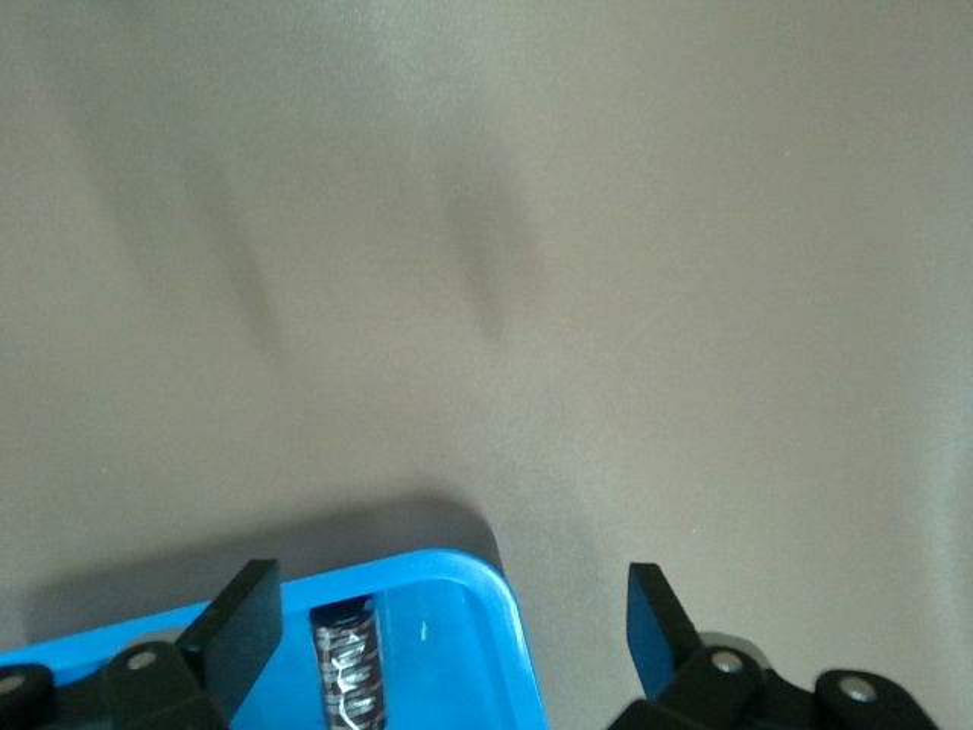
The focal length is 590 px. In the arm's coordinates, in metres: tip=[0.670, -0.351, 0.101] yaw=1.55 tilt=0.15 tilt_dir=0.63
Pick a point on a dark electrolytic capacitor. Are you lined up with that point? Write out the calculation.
Dark electrolytic capacitor: pixel (345, 630)
Spot straight below the gripper: (447, 461)
Offset right in the image ≈ -0.046 m
Offset up in the image ≈ -0.065 m
Image right, in the arm's axes = (cos(yaw), sin(yaw)) = (cos(1.55), sin(1.55)) = (0.021, 1.000)
Image up, in the arm's axes = (-sin(yaw), cos(yaw)) = (-1.000, 0.021)
Move = offset right · image right + offset up · image up = -0.046 · (0.021, 1.000) + (-0.065) · (-1.000, 0.021) = (0.064, -0.047) m
New position = tip + move = (0.670, -0.351) + (0.064, -0.047) = (0.734, -0.398) m
Length of the move = √(0.064² + (-0.047)²) = 0.079 m
Lined up (within 0.02 m)? 0.079 ≥ 0.02, so no
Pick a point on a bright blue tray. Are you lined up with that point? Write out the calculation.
Bright blue tray: pixel (458, 669)
Spot straight below the gripper: (447, 461)
Offset right in the image ≈ 0.002 m
Offset up in the image ≈ -0.108 m
Image right, in the arm's axes = (cos(yaw), sin(yaw)) = (cos(1.55), sin(1.55)) = (0.021, 1.000)
Image up, in the arm's axes = (-sin(yaw), cos(yaw)) = (-1.000, 0.021)
Move = offset right · image right + offset up · image up = 0.002 · (0.021, 1.000) + (-0.108) · (-1.000, 0.021) = (0.108, 0.000) m
New position = tip + move = (0.670, -0.351) + (0.108, 0.000) = (0.778, -0.351) m
Length of the move = √(0.108² + 0.000²) = 0.108 m
Lined up (within 0.02 m)? 0.108 ≥ 0.02, so no
